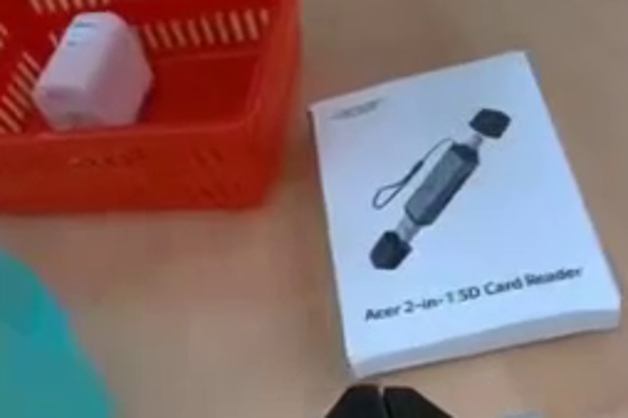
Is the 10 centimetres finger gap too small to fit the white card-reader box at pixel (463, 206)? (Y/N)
N

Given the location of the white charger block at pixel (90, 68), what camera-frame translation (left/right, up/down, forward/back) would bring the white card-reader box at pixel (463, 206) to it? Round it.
Left 14 centimetres, up 6 centimetres, forward 5 centimetres

